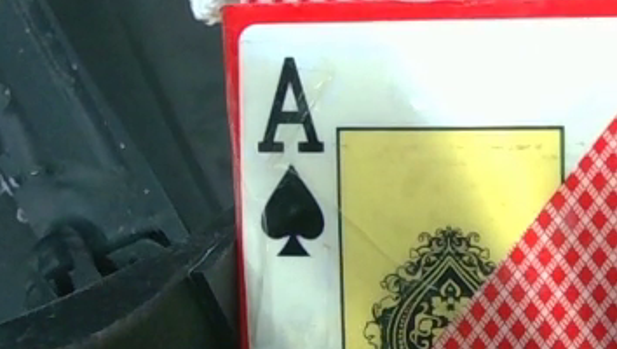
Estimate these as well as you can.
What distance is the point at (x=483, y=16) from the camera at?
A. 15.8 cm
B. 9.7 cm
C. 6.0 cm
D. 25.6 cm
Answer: B
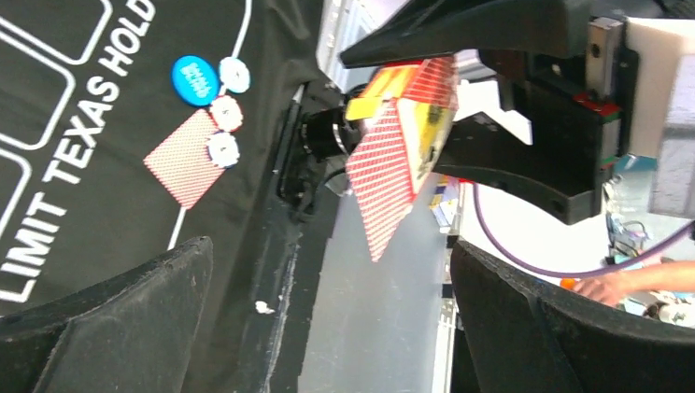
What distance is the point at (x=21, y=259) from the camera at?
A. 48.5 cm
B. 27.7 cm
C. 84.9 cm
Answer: B
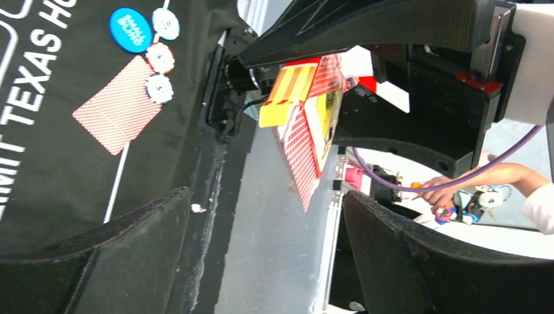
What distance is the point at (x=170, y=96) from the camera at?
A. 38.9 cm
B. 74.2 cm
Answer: A
